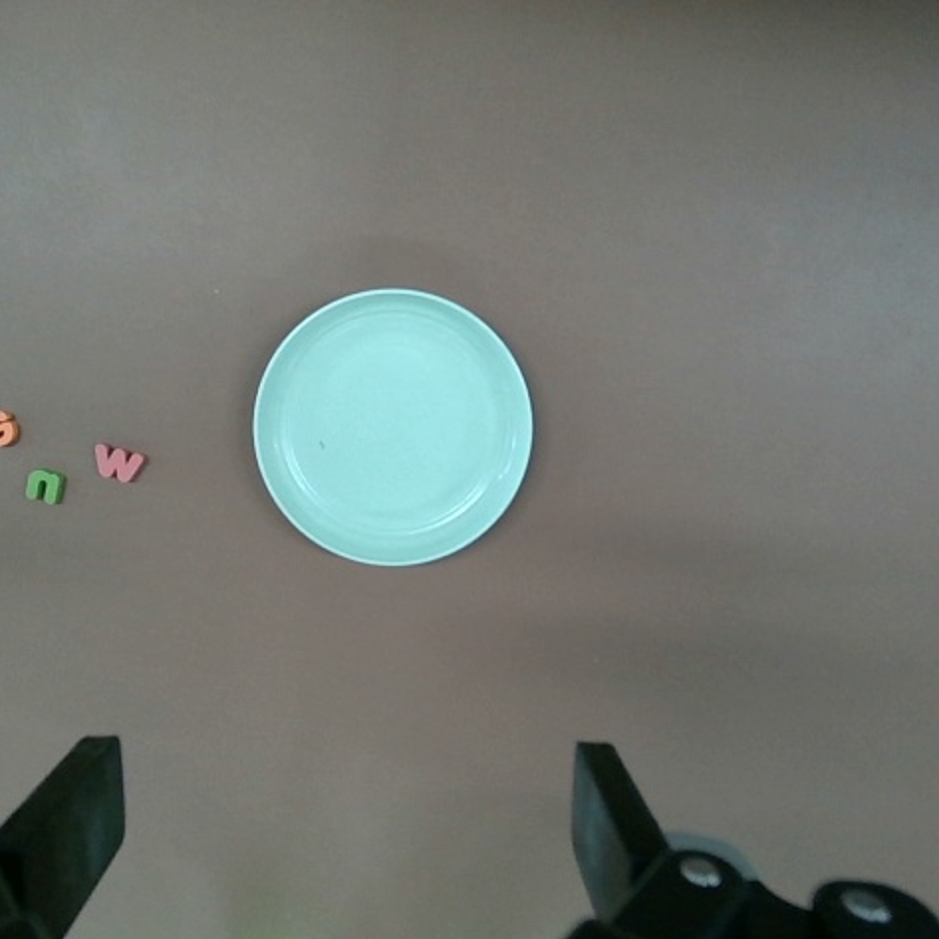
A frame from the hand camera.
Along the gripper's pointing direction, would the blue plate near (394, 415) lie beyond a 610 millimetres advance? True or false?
False.

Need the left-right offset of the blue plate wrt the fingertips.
It comes to 6 millimetres to the right.

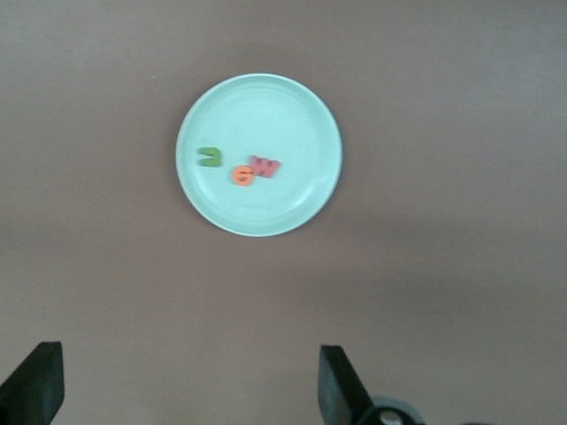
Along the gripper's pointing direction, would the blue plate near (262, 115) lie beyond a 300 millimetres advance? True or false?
True.

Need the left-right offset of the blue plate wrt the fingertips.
It comes to 62 millimetres to the right.

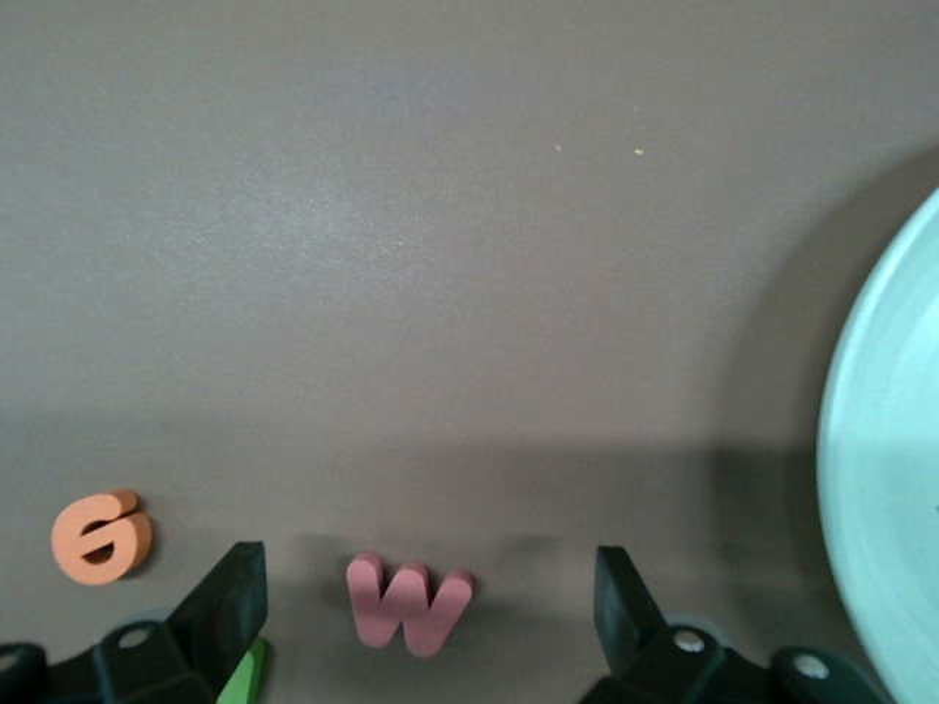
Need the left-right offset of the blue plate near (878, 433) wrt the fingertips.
It comes to 121 millimetres to the right.

